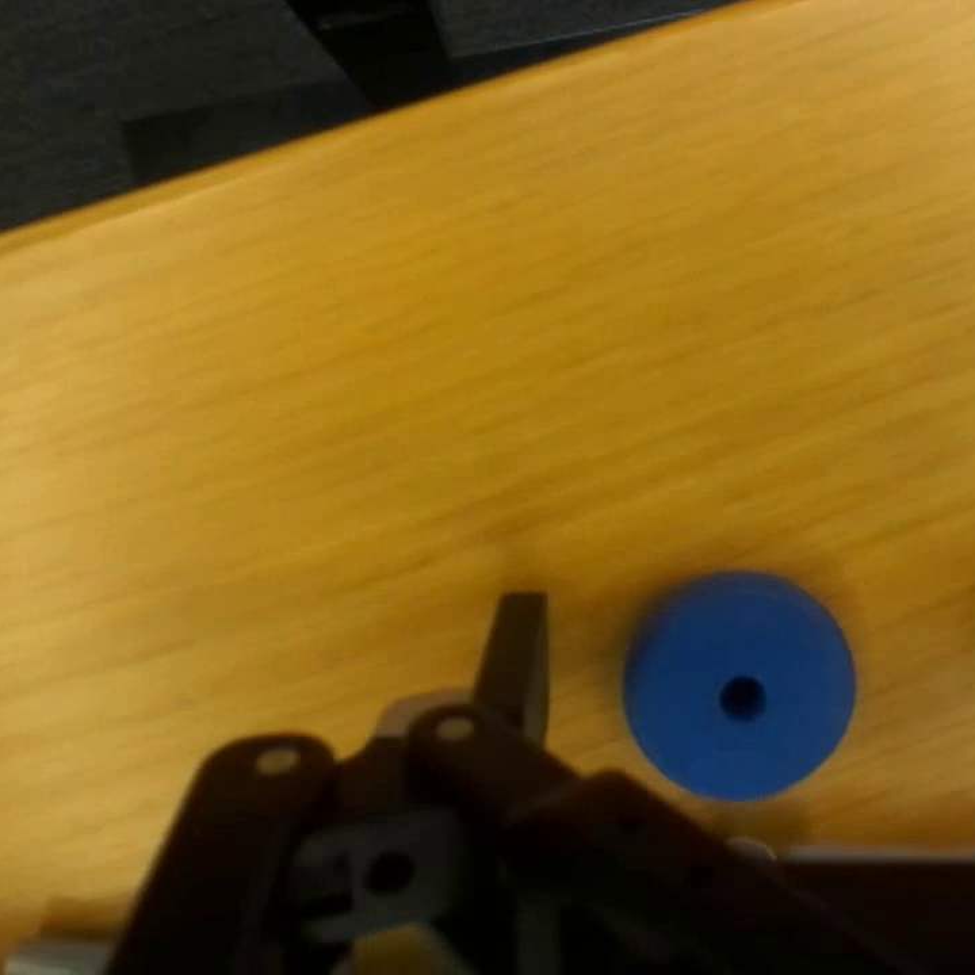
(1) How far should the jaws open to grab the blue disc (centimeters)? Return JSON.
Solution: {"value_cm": 3.8}
